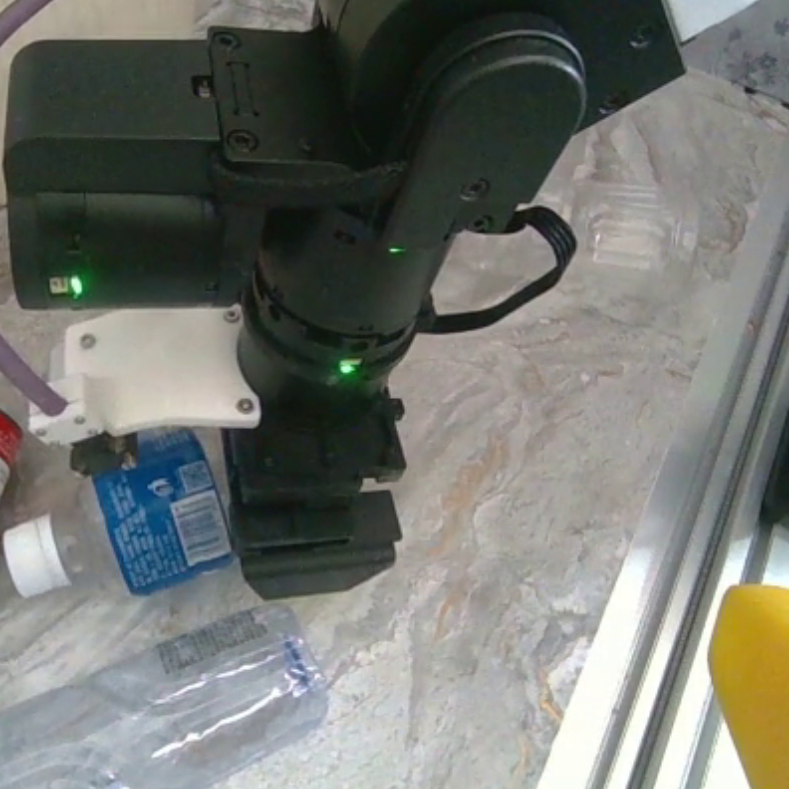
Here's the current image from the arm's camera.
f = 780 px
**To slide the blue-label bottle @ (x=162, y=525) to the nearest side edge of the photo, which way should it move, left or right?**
Left.

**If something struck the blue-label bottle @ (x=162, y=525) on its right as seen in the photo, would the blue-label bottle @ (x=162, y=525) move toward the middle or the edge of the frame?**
The edge.

